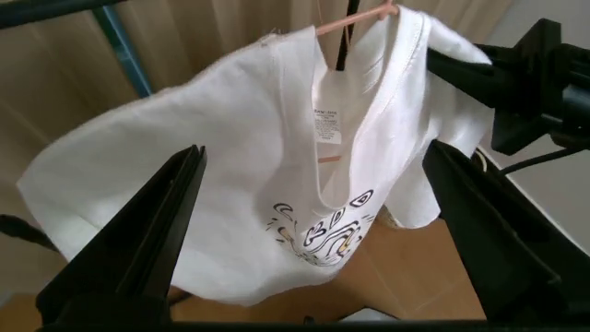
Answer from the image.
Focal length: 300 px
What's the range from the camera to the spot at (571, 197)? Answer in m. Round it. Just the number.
1.15

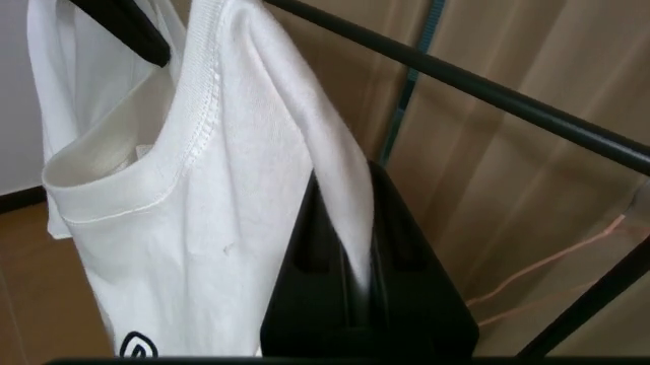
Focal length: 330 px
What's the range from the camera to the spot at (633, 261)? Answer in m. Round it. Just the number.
0.31

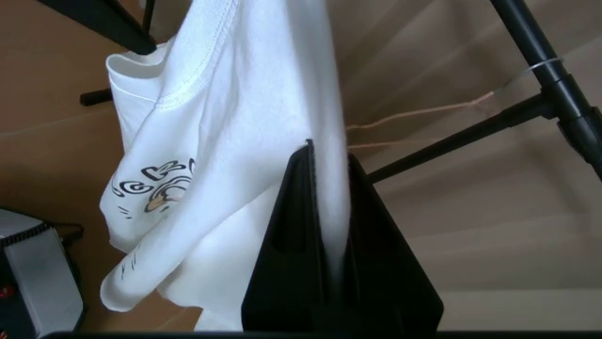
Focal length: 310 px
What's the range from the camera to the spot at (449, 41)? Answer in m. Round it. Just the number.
0.54

